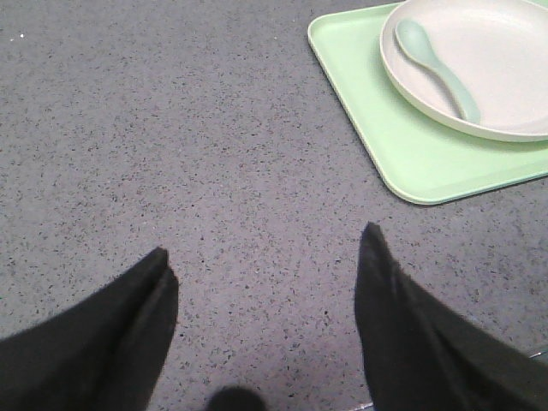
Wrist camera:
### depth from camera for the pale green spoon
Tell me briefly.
About 44.7cm from the camera.

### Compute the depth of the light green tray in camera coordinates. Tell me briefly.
Looks like 37.8cm.

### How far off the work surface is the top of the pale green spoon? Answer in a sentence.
It reaches 2.5cm.

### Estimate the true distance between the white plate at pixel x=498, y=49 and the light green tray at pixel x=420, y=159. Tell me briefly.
Roughly 19.2cm.

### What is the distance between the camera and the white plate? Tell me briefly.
About 46.6cm.

